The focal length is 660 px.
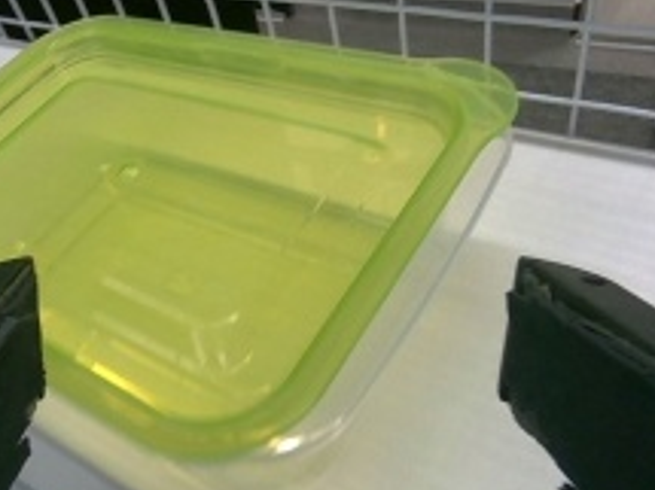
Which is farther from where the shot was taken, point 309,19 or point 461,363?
point 309,19

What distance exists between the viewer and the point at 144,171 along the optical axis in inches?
7.64

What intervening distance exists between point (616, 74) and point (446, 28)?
0.399 m

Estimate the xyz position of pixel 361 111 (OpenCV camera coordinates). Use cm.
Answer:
(0.8, -3.5, 17.9)

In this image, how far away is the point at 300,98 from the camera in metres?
0.185

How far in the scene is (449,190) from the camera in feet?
0.453

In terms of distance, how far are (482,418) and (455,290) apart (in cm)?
3.7

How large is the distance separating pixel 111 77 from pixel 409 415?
14.1 centimetres

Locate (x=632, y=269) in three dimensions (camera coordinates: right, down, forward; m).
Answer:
(0.074, 0.006, 0.179)

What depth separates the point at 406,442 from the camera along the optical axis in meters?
0.153

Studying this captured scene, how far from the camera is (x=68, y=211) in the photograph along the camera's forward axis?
18.6 cm

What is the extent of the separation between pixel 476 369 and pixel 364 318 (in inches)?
2.18

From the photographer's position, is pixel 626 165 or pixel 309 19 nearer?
pixel 626 165

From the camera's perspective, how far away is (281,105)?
0.188m

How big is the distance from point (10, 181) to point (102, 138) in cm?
3.1

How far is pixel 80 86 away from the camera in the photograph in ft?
0.693

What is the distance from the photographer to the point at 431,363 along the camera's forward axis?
16.6 cm

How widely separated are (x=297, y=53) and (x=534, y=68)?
1500 mm

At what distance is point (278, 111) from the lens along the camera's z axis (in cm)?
18.8

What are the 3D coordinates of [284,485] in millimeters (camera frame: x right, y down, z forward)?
(-10, 54, 148)

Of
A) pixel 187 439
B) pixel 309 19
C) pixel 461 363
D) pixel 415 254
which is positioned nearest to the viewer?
pixel 187 439

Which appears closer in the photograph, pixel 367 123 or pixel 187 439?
pixel 187 439

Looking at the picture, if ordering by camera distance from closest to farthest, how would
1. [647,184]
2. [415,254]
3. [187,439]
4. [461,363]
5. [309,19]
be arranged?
[187,439]
[415,254]
[461,363]
[647,184]
[309,19]
